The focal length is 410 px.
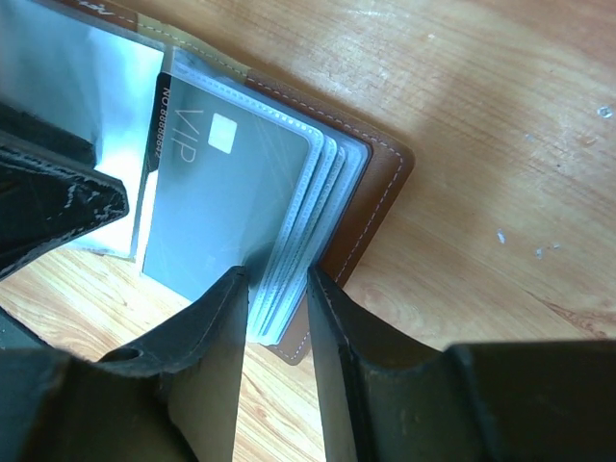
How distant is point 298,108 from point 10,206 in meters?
0.085

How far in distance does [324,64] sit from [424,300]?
8.3 cm

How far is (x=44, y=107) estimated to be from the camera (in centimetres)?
14.3

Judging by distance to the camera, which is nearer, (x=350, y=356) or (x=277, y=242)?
(x=350, y=356)

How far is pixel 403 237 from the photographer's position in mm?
136

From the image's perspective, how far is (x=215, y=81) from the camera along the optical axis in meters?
0.120

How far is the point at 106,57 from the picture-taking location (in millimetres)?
130

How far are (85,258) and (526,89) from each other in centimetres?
20.2

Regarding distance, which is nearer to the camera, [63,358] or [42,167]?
[63,358]

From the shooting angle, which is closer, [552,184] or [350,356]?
[350,356]

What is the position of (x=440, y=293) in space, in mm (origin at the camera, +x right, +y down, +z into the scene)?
(43, 20, 139)

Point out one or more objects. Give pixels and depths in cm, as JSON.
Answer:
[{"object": "grey card", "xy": [230, 197], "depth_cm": 13.6}]

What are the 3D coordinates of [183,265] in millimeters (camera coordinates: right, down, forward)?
(-48, 13, 156)

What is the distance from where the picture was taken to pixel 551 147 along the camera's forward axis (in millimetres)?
111

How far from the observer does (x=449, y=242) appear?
0.131 metres

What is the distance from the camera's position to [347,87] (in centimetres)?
12.3

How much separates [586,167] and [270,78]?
92mm

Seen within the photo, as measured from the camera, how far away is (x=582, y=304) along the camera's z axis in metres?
0.124
